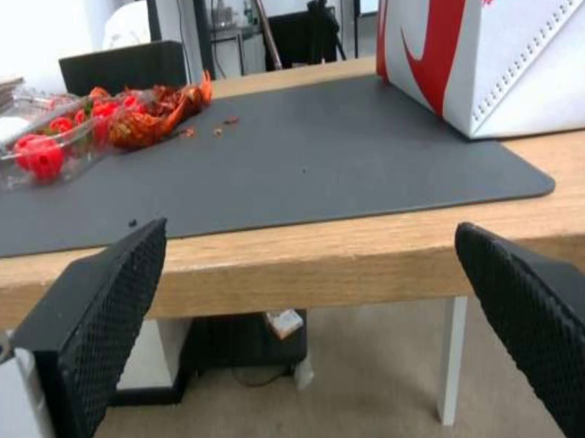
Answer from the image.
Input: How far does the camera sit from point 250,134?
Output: Along the camera's viewing axis, point 250,134 is 334 millimetres out.
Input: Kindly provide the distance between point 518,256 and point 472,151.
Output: Straight-line distance, point 518,256 to point 472,151: 140 millimetres.
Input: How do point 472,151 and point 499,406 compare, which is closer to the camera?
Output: Measured from the camera, the closer of point 472,151 and point 499,406 is point 472,151.
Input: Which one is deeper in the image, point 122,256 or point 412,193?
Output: Of point 412,193 and point 122,256, the more distant from the viewpoint is point 412,193.
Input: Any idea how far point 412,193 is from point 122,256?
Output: Point 412,193 and point 122,256 are 139 millimetres apart.
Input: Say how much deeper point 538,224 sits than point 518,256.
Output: How much farther point 538,224 is than point 518,256 from the camera: 49 millimetres.
